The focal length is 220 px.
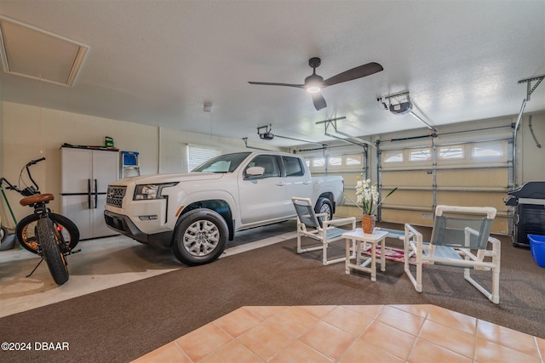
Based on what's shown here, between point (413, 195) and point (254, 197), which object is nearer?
point (254, 197)

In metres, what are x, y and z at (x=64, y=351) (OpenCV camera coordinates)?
(-1.51, 1.23, 1.60)

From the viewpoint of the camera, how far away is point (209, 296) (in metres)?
2.37

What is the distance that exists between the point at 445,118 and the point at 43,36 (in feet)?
24.1

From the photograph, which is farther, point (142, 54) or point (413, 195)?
point (413, 195)

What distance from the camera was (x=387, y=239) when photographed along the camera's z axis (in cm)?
487

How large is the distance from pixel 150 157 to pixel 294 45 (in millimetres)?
5152

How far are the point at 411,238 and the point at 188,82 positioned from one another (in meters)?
4.26

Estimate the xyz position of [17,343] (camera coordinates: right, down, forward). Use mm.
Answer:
(-1940, 1230, 1685)

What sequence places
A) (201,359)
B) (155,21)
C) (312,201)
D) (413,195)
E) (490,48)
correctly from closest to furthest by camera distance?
(201,359) < (155,21) < (490,48) < (312,201) < (413,195)

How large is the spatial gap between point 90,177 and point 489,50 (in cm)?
698

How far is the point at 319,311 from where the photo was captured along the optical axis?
2.08 meters

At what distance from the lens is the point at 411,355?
61.0 inches

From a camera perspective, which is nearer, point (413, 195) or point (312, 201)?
point (312, 201)

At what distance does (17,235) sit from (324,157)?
8345 mm

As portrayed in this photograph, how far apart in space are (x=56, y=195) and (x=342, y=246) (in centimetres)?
606

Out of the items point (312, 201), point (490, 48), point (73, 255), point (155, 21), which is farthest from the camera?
point (312, 201)

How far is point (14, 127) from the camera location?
4316mm

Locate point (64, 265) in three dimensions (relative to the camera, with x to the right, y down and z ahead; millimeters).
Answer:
(-2423, 981, 2578)

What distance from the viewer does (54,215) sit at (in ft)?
11.2

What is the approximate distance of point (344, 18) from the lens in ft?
6.78

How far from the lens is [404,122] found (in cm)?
589

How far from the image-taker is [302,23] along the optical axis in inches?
83.7
